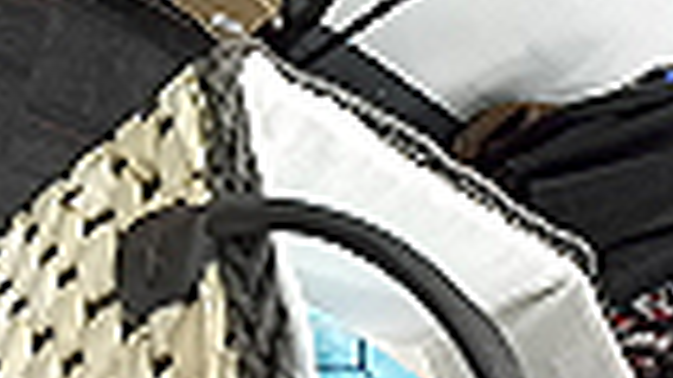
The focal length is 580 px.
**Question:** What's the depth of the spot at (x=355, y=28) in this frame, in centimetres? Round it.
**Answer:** 122 cm

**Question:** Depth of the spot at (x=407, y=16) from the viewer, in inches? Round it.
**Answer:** 68 in

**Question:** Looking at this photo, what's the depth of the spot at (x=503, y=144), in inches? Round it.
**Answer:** 73 in

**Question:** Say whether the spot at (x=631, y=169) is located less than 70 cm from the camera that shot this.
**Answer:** no

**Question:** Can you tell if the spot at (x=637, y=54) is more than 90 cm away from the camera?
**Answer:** yes

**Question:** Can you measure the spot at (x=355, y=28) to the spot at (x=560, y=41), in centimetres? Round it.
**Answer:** 94 cm

